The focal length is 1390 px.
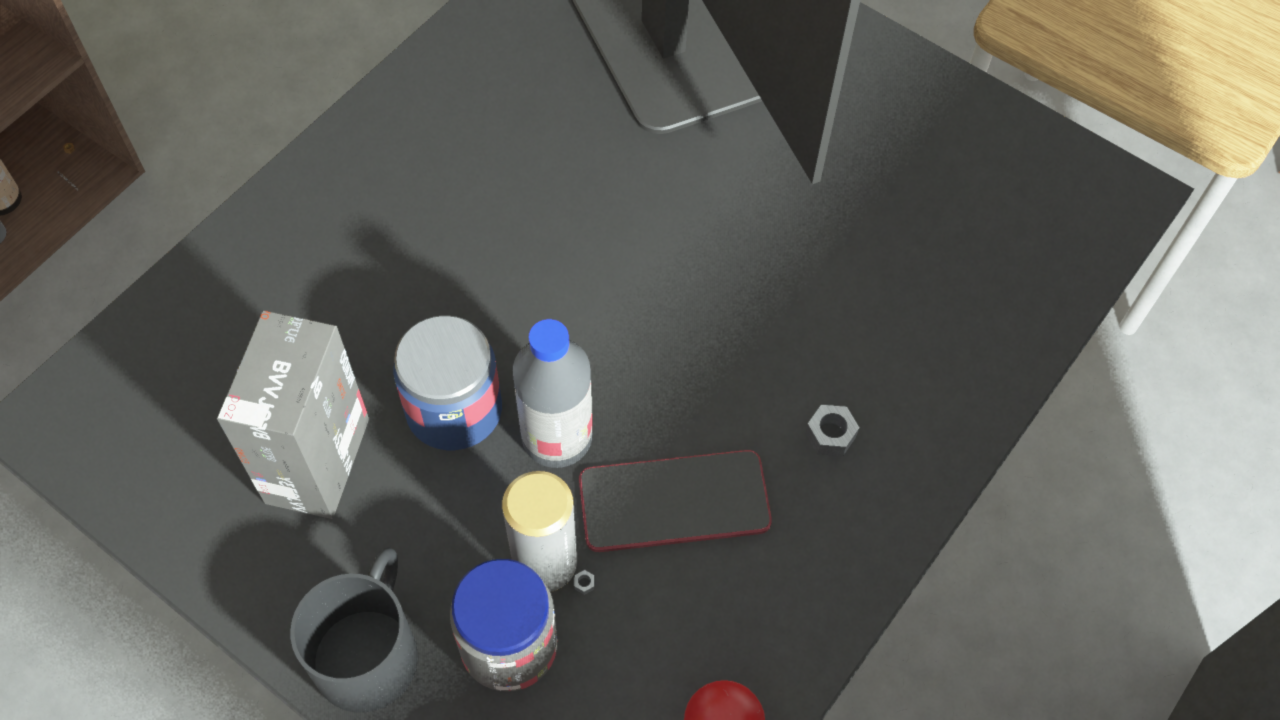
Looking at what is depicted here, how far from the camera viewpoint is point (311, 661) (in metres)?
1.096

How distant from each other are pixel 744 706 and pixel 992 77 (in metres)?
0.721

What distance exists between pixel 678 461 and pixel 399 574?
9.99 inches

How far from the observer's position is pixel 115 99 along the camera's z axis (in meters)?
2.474

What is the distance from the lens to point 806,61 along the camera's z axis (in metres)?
1.136

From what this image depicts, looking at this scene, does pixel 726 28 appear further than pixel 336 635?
Yes

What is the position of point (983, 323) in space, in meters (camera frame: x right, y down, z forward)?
(0.316, -0.034, 1.278)

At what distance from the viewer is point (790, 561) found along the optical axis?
3.820ft

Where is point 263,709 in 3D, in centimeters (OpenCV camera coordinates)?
(-53.1, 49.3, 196.0)

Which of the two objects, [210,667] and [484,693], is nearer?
[484,693]

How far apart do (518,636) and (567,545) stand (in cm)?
8.8

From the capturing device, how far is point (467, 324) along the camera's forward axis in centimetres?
115.4

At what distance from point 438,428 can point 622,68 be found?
1.480 ft

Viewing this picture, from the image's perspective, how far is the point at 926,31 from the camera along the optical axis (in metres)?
2.582

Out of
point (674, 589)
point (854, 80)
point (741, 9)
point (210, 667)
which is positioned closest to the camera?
point (674, 589)

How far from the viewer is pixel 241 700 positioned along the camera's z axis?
6.447 ft

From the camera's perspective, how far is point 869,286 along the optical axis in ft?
4.250
